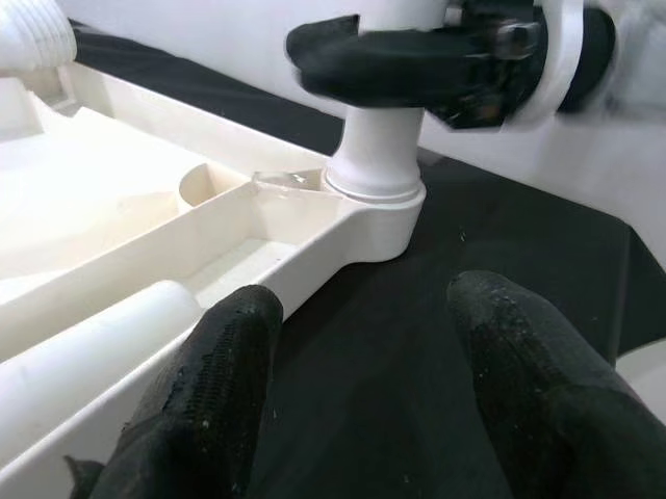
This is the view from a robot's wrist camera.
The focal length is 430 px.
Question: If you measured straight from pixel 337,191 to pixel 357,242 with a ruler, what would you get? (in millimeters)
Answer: 29 millimeters

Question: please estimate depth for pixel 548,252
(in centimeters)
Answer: 28.5 centimeters

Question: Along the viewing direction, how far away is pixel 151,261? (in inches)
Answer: 7.1 inches

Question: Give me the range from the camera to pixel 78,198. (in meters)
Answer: 0.239 meters

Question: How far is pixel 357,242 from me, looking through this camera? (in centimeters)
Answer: 22.5 centimeters

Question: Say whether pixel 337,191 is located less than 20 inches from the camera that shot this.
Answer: yes

